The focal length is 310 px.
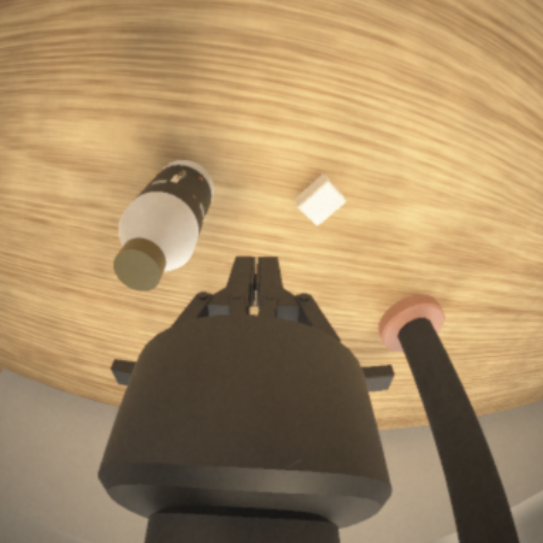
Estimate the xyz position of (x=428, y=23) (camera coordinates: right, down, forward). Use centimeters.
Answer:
(13.5, -20.8, 18.1)

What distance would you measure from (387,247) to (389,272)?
0.116ft

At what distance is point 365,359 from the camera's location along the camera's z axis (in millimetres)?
429

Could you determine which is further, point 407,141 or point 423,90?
point 407,141

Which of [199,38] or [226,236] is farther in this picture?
[226,236]

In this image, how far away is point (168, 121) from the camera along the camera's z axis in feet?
0.770

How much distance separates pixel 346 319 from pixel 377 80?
27.2 cm

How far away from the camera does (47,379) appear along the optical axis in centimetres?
48.3

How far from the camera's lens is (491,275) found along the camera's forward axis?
1.137ft

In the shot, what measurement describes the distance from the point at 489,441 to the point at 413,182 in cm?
77.5

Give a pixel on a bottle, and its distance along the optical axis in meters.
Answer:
(163, 224), 0.181 meters

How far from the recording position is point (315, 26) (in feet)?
0.623

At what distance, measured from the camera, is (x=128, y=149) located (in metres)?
0.247

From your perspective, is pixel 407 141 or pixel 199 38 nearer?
pixel 199 38

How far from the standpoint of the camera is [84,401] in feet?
1.752

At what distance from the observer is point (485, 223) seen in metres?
0.299

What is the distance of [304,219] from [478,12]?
27.2 centimetres

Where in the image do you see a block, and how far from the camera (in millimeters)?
[319, 200], 259 millimeters

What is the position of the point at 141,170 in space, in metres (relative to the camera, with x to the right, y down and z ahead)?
(-0.121, -0.091, 0.260)
